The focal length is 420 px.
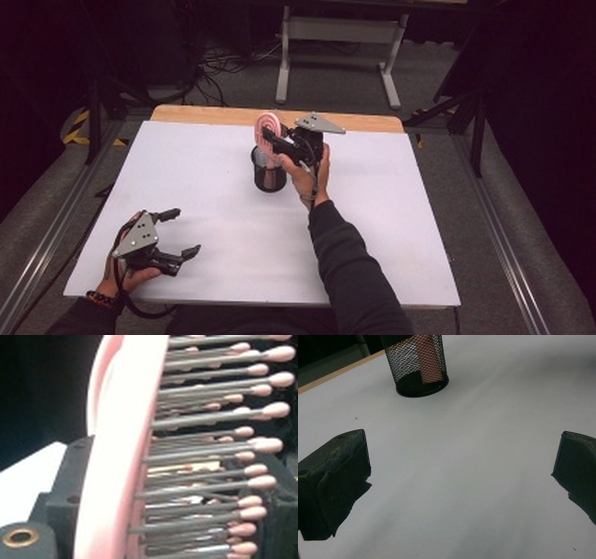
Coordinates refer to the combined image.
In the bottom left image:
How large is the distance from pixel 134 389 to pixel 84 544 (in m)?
0.028

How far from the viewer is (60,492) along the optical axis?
0.269 ft

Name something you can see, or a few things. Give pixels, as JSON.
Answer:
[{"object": "brush", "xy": [130, 491]}]

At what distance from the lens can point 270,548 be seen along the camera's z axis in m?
0.082

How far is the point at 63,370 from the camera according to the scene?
4.332 ft

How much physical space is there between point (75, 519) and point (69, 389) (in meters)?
1.319

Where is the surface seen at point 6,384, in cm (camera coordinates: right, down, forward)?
(-41.4, -18.3, 118.6)

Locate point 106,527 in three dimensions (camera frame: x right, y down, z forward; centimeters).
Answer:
(-0.7, 1.3, 6.9)

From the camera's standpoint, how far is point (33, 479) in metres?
0.482

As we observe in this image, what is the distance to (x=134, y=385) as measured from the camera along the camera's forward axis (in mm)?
74

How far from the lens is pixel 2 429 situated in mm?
1210

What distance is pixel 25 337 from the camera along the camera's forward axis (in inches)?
47.14

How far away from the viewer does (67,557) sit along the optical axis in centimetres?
7.7
